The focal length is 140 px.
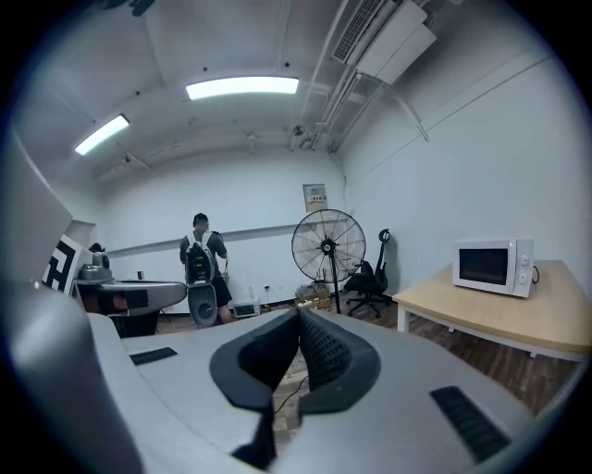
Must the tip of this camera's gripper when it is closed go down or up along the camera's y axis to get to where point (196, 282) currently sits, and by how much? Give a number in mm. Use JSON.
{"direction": "down", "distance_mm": 415}

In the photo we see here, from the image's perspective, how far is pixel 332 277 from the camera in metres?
1.560

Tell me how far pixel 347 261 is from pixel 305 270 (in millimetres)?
463

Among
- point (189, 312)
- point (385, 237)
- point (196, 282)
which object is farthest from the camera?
point (189, 312)

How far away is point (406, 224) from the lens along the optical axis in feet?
5.172

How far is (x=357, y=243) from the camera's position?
136.0 centimetres

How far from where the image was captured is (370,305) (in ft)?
5.854

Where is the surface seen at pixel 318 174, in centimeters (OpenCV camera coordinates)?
(43.0, -134.6, 277.6)

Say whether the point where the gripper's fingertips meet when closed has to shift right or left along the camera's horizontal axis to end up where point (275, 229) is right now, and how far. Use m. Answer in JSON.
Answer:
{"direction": "left", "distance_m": 0.412}

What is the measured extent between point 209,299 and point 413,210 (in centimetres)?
257.5

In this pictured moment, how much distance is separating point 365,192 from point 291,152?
5.621 ft

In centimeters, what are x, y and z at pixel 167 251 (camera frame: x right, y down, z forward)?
(-249.3, 23.5, 213.4)

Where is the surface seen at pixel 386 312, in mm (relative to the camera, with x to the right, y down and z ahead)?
(1245, 1037, 1675)

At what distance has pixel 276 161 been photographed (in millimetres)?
2616

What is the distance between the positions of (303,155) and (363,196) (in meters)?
1.520

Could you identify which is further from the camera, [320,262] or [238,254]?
[238,254]

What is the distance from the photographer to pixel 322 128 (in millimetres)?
2235

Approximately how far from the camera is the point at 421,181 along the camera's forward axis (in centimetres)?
126.8

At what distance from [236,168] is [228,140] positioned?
22.52 inches

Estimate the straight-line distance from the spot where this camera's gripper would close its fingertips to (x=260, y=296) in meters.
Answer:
2.609

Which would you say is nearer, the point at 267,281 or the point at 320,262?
the point at 320,262

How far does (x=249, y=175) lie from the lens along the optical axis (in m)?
2.490

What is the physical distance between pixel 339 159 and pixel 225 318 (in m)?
3.605

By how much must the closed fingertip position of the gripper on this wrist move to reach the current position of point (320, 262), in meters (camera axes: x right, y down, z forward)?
(0.260, 0.211, 1.460)

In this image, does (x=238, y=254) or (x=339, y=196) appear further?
(x=339, y=196)

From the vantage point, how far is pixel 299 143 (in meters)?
2.621

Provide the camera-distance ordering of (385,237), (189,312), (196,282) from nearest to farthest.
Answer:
(196,282)
(385,237)
(189,312)
